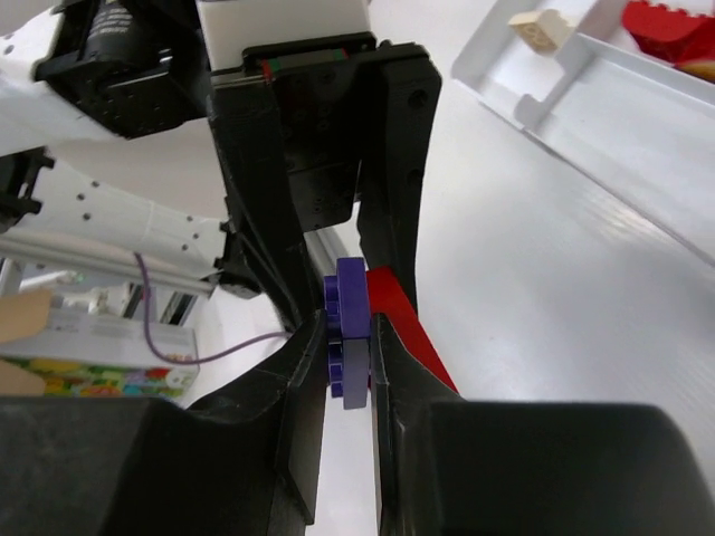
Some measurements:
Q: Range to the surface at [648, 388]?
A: Approximately 278 mm.
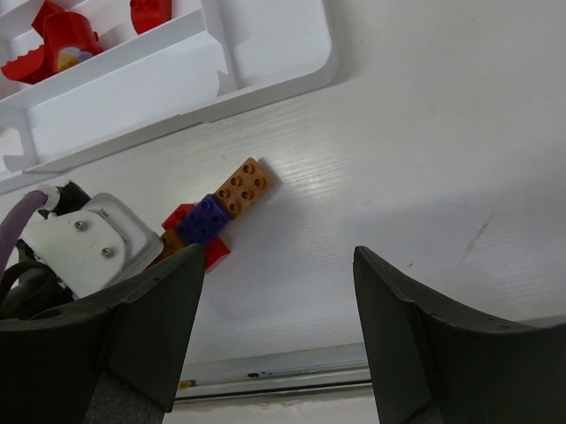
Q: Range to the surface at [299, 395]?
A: Approximately 322 mm.
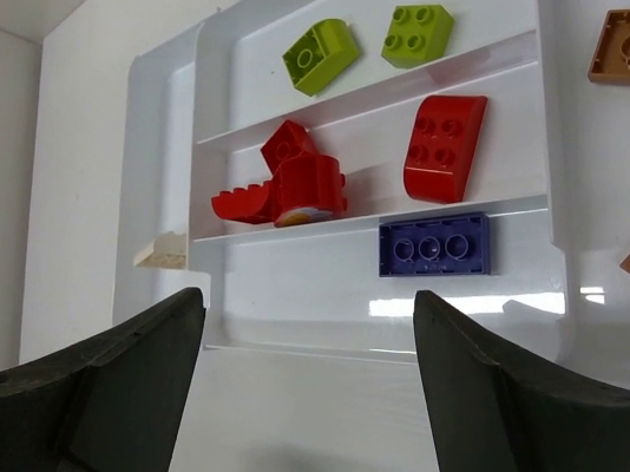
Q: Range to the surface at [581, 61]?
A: Approximately 227 mm.
